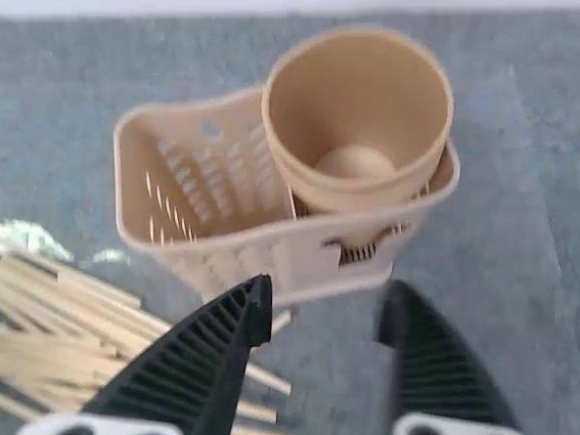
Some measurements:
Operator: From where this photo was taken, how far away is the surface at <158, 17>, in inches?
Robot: 17.9
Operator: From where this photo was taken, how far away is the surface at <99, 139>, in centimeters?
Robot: 39.5
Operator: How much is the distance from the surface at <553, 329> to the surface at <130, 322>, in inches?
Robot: 12.0
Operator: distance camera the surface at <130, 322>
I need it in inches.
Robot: 12.8
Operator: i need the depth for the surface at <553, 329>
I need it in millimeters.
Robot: 314
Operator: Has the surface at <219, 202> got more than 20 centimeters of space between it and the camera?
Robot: Yes.
